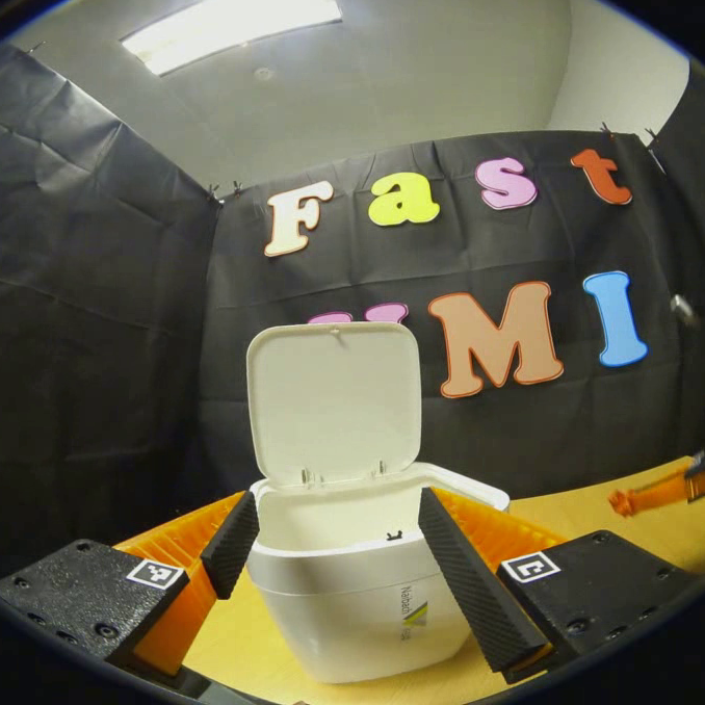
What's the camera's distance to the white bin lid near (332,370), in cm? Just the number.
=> 34.2
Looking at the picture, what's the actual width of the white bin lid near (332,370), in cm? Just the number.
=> 19.0
